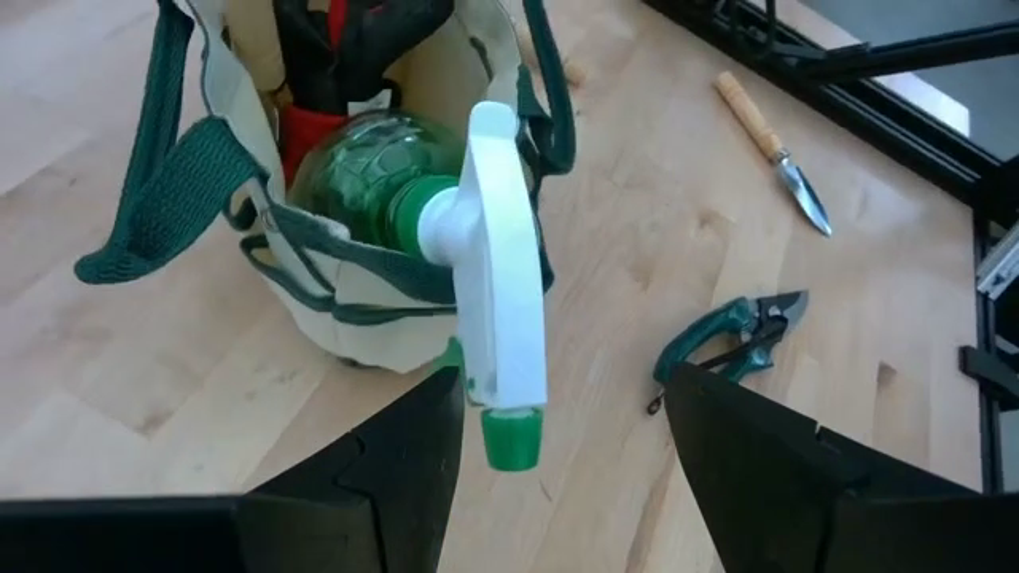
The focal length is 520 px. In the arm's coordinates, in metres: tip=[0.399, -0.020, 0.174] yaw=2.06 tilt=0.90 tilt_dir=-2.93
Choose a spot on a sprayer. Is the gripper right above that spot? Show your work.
Sprayer: pixel (480, 303)
Spot straight below the gripper: (549, 391)
Error right in the picture ≈ -0.015 m
Error up in the picture ≈ 0.023 m
Picture right, in the arm's axes = (cos(yaw), sin(yaw)) = (cos(2.06), sin(2.06)) = (-0.470, 0.883)
Picture up, in the arm's axes = (-sin(yaw), cos(yaw)) = (-0.883, -0.470)
Move = error right · picture right + error up · picture up = -0.015 · (-0.470, 0.883) + 0.023 · (-0.883, -0.470) = (-0.013, -0.024) m
New position = tip + move = (0.399, -0.020) + (-0.013, -0.024) = (0.386, -0.044) m
Distance to move = √((-0.013)² + (-0.024)²) = 0.027 m
Lined up (within 0.02 m)? 0.027 ≥ 0.02, so no
